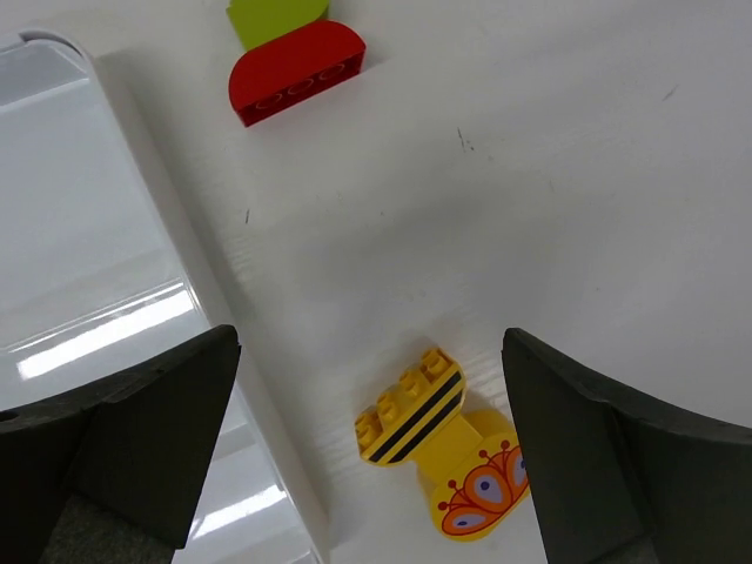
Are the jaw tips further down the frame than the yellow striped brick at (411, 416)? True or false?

false

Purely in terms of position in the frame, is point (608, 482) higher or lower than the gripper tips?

lower

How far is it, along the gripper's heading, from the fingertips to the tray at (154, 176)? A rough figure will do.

9cm

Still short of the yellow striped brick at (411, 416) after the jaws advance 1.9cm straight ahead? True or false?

false

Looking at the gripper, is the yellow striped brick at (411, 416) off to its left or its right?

right

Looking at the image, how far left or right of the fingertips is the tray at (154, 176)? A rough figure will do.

left by 10cm

